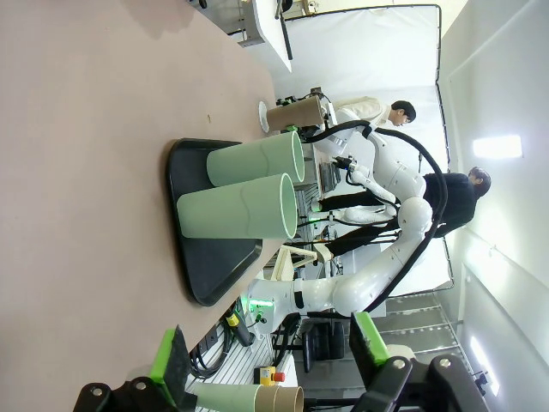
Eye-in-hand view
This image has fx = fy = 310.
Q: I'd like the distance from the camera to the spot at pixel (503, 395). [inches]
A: 90.2 in
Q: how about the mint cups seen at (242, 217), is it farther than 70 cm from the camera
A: no
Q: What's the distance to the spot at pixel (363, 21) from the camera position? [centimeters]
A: 290.8 cm
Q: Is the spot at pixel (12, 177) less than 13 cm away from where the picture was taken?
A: no
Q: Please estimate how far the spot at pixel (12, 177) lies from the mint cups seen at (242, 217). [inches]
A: 10.2 in
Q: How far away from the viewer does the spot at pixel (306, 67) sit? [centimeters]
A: 345.8 cm
